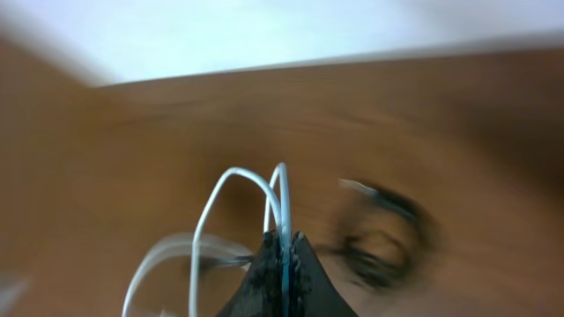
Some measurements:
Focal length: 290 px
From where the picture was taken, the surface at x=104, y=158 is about 73 centimeters away.
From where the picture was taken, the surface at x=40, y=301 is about 62 centimeters away.
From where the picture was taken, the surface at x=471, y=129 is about 40 centimeters away.
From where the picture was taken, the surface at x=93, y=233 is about 64 centimeters away.
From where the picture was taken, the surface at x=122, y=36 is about 61 centimeters away.
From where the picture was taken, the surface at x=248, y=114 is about 58 centimeters away.
